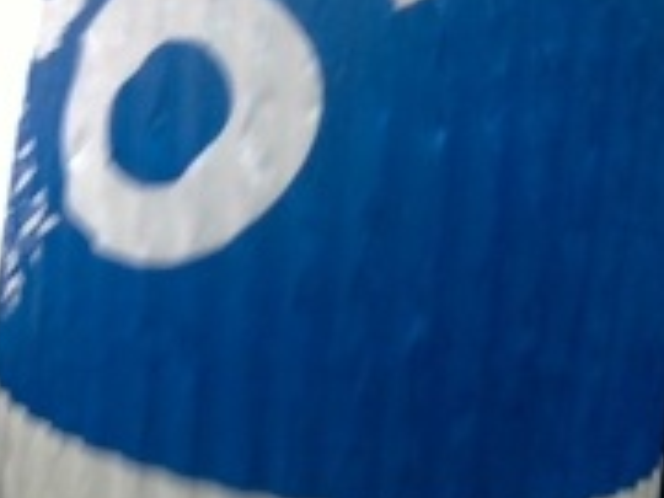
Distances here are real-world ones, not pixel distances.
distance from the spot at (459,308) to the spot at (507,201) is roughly 0.009 m
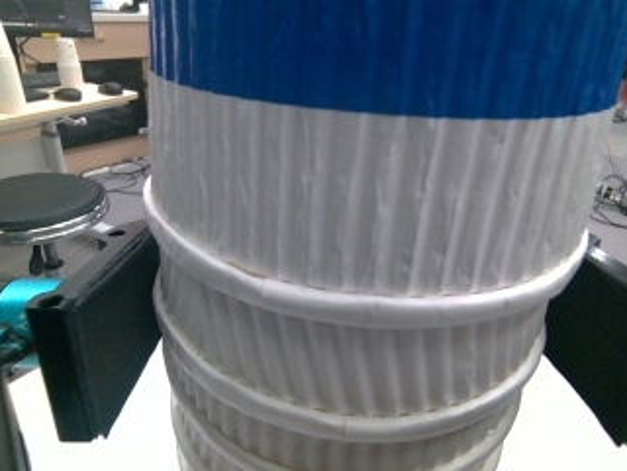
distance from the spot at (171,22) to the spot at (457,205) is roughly 0.038 m
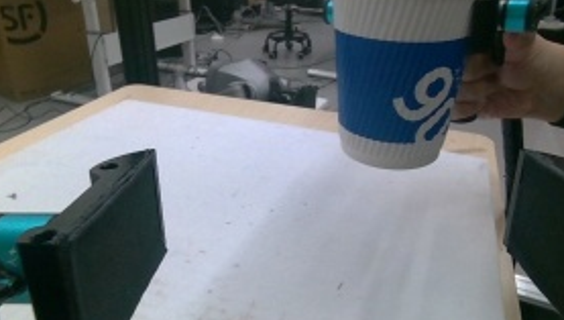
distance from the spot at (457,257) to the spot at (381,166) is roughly 0.164 m
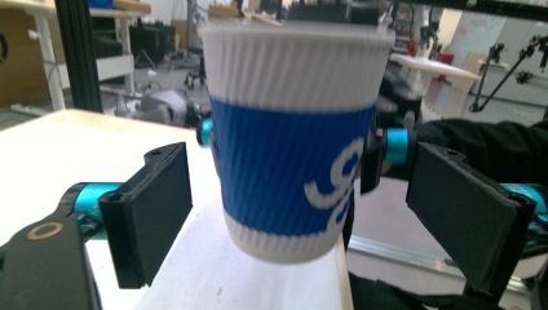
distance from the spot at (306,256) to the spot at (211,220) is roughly 0.243 m
